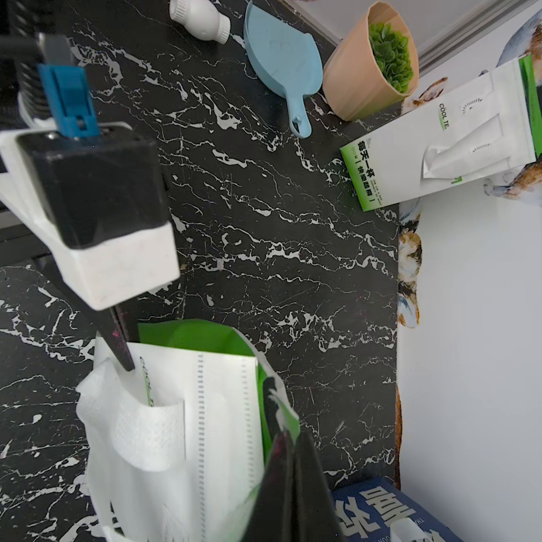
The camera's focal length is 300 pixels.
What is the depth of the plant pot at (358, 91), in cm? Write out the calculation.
True size ≈ 13.4 cm
Opposite edges: (342, 41), (406, 96)
Size in pixels = √((406 − 342)² + (96 − 41)²) = 84 px
Depth = focal length × true size ÷ size in pixels = 300 × 13.4 ÷ 84 = 47.9 cm
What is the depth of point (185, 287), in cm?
37.3
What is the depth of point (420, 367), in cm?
60.5
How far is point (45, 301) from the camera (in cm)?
29.4
